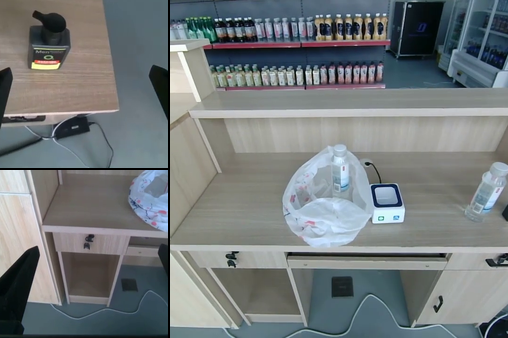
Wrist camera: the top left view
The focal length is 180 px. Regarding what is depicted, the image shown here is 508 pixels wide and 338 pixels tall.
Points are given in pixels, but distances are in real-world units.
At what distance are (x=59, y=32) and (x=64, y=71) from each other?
0.142 meters

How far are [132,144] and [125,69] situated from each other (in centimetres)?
52.6

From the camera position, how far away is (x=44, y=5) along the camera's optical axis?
39.1cm

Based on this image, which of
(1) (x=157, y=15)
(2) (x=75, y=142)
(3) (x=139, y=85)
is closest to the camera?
(2) (x=75, y=142)

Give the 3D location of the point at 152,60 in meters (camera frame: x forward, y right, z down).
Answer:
(1.431, 0.528, -0.184)

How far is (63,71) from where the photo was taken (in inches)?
14.45

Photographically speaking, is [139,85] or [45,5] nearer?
[45,5]

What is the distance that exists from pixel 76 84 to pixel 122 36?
1.140 m

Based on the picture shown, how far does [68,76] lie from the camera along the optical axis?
36.8 centimetres

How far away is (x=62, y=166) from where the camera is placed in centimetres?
102.2

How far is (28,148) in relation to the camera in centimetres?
97.5

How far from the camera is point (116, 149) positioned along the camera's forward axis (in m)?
1.153

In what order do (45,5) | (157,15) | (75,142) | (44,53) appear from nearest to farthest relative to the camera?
(44,53)
(45,5)
(75,142)
(157,15)

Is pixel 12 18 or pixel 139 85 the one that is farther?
pixel 139 85

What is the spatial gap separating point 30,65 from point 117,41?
1140mm

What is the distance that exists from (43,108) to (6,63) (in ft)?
0.379

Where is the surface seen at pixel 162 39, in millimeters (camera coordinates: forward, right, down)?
(1522, 650, -371)

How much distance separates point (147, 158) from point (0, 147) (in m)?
0.934

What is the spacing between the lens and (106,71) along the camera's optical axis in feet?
1.317

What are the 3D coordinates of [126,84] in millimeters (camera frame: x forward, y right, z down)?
(1283, 299, 1)

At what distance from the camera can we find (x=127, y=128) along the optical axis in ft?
3.963

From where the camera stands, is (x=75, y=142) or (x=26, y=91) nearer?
(x=26, y=91)

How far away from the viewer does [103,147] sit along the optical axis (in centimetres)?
112.5
